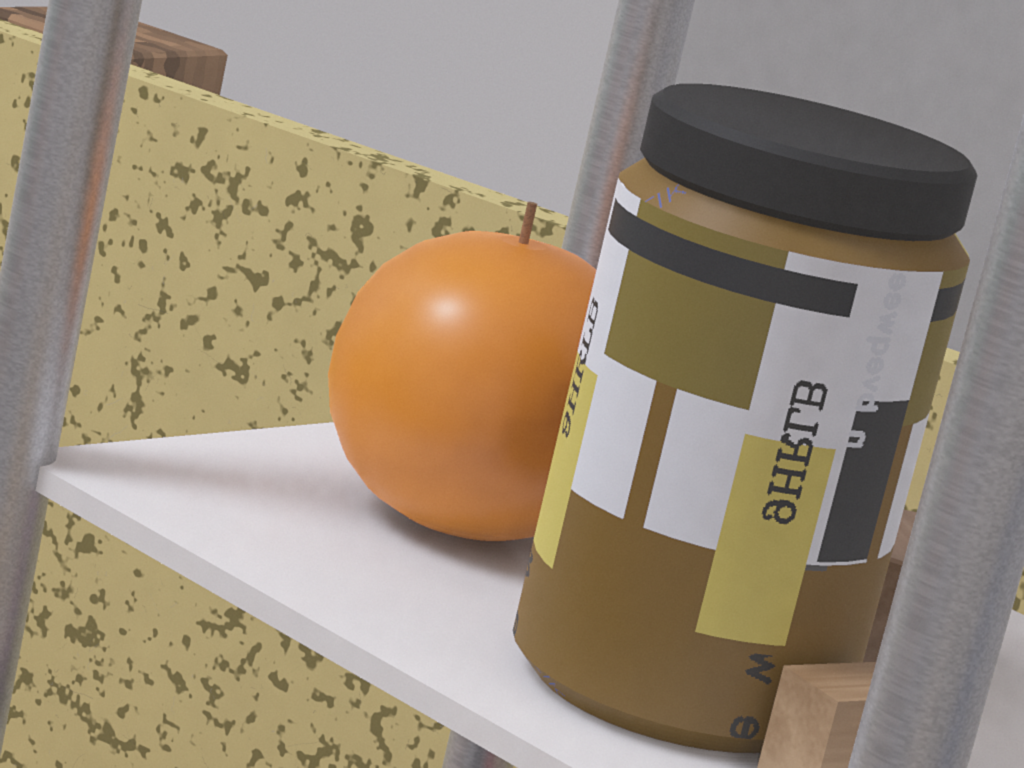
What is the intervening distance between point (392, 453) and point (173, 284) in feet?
1.660

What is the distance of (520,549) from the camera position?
0.739 meters

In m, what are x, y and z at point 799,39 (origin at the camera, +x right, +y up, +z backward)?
(0.506, 0.607, -5.254)

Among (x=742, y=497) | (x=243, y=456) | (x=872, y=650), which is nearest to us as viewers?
(x=742, y=497)

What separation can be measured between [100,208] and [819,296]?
0.629 ft

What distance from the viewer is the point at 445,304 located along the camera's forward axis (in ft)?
2.311

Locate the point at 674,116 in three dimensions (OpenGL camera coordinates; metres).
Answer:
(0.034, 0.055, -0.617)

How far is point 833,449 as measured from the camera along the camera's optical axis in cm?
61.5

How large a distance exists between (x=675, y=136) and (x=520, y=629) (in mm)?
117

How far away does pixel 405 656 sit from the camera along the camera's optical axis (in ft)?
2.136

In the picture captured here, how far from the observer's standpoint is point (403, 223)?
1.140 metres

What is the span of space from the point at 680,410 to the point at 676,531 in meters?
0.026

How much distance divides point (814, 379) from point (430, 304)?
127 mm

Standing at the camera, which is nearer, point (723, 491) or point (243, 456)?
point (723, 491)

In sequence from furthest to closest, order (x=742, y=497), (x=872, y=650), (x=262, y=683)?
(x=262, y=683), (x=872, y=650), (x=742, y=497)

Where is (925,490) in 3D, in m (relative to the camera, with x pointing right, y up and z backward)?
(0.075, -0.019, -0.541)

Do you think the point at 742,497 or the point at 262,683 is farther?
the point at 262,683

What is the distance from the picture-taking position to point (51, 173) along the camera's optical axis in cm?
69.7

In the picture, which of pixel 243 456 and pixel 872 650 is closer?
pixel 872 650

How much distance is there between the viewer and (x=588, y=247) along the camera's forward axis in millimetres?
857

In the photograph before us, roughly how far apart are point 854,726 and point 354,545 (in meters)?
0.150

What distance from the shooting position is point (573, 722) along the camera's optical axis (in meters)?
0.635

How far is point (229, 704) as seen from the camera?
1.211m
